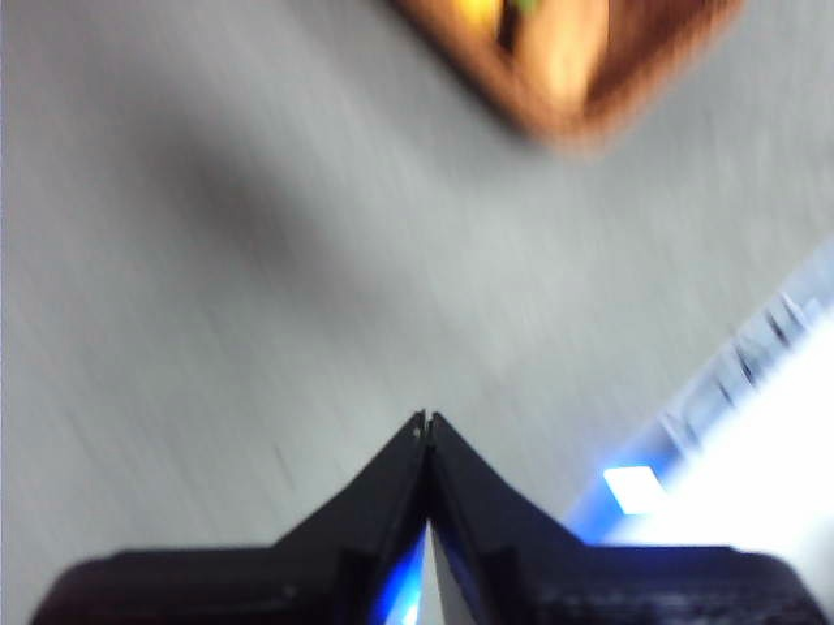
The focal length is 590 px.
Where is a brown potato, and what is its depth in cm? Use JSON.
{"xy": [563, 38], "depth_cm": 40.3}
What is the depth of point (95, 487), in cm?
36.8
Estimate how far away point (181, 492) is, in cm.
37.1
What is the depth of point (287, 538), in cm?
8.1
